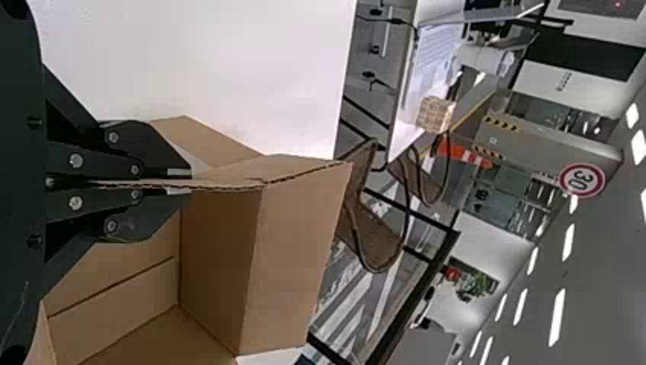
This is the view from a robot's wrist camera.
1. what's the real distance pixel (524, 133) to pixel (599, 151)
Answer in m. Roughly is fine.
Pixel (524, 133) and pixel (599, 151) are 1.3 meters apart.
2. Quick one: depth of pixel (40, 15)? Answer in m. Roughly is fine.
The distance from the camera to pixel (40, 15) is 0.2 meters.
3. Could you estimate how far pixel (486, 110) is from the camera? Answer in m. Roughly is fine.
Pixel (486, 110) is at a depth of 7.6 meters.
4. What's the z-distance of pixel (569, 291) from the camera? Answer in m. Roughly is fine.
The camera is separated from pixel (569, 291) by 5.5 meters.
5. what depth is pixel (524, 133) at
Answer in m. Roughly is fine.
The distance from the camera to pixel (524, 133) is 7.0 meters.
6. Can you tell how far pixel (316, 123) is from the camera? Answer in m. Roughly is fine.
Relative to the camera, pixel (316, 123) sits at a depth of 0.5 meters.
7. I want the one farther from the camera, pixel (19, 84) or pixel (599, 151).
Between pixel (19, 84) and pixel (599, 151), the greater distance from the camera belongs to pixel (599, 151).
